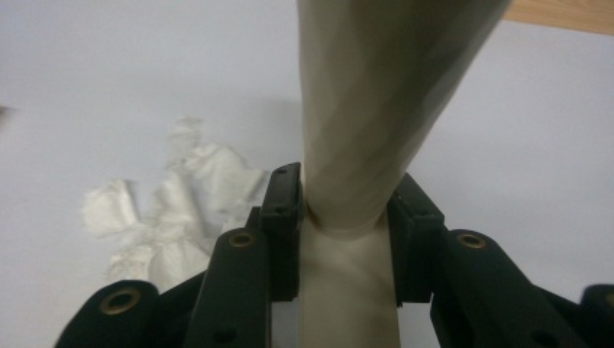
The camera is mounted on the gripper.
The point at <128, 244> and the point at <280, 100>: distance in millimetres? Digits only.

132

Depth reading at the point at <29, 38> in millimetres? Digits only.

250

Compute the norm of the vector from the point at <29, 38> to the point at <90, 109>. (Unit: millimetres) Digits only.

99

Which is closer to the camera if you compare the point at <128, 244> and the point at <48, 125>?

point at <128, 244>

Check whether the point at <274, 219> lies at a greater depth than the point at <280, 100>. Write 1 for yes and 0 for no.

0

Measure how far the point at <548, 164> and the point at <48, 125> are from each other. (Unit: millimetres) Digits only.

333

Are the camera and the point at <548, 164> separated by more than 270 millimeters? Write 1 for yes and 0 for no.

0

